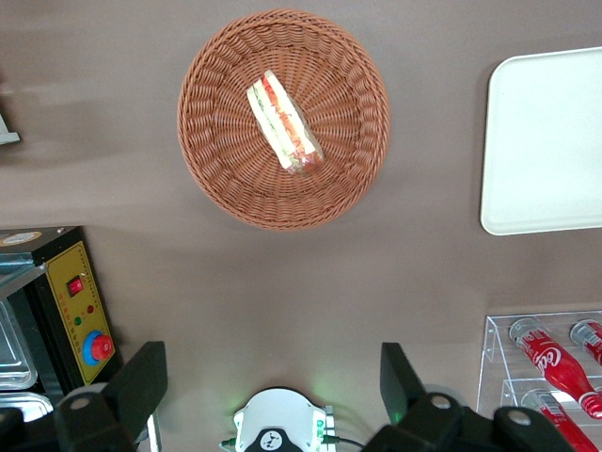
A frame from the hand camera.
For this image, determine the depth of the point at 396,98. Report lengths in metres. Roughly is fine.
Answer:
0.53
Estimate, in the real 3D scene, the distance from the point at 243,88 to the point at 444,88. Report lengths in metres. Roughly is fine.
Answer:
0.29
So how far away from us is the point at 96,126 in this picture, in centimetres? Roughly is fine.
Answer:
57
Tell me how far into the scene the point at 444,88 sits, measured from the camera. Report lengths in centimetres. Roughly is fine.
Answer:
53
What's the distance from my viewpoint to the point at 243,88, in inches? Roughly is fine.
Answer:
21
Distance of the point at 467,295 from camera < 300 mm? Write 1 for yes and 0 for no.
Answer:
0
